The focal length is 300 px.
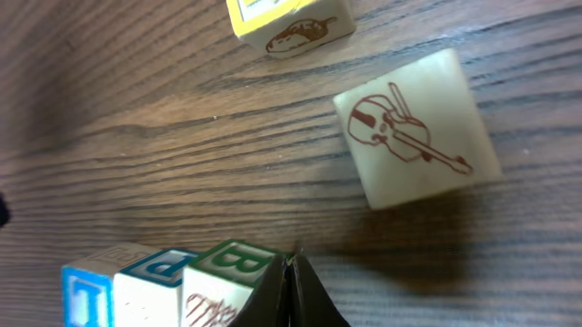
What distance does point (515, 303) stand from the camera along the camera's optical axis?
0.289 ft

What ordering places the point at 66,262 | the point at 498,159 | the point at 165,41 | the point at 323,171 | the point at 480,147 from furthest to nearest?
the point at 66,262, the point at 165,41, the point at 323,171, the point at 498,159, the point at 480,147

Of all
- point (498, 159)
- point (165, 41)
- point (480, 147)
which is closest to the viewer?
point (480, 147)

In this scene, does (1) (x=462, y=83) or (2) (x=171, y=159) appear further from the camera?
(2) (x=171, y=159)

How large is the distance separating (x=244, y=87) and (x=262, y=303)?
0.268 ft

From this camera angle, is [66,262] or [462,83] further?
[66,262]

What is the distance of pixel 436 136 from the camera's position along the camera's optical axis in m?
0.066

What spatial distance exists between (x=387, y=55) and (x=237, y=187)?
0.074 metres

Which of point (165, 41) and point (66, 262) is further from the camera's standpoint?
point (66, 262)

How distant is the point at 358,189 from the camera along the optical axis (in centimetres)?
10.3

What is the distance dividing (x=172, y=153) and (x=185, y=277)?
0.192 feet

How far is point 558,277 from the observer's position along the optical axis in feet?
0.274

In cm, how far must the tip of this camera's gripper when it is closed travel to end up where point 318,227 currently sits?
2.2

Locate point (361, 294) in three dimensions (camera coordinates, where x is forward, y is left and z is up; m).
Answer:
(0.106, -0.026, -0.048)

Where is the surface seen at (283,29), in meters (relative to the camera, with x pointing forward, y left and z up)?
(0.084, 0.001, 0.038)

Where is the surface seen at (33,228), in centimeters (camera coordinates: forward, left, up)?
(18.0, 15.7, -4.1)

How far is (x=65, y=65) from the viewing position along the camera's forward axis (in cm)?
15.7

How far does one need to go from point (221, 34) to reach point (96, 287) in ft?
0.368

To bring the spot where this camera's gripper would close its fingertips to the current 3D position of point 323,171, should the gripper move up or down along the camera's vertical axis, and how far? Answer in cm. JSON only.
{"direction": "up", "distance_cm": 3.2}

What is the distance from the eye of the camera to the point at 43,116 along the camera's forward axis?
0.168 meters

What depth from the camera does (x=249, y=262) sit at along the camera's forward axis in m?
0.107

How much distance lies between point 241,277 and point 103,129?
0.361 ft

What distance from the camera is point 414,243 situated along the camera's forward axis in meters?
0.098

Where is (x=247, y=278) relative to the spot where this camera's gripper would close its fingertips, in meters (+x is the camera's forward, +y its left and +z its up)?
(0.001, 0.013, -0.003)

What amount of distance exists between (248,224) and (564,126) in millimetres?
107

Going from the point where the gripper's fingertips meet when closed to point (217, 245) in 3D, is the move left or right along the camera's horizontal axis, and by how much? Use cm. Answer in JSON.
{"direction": "left", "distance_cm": 2.8}

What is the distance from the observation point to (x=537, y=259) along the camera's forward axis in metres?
0.085
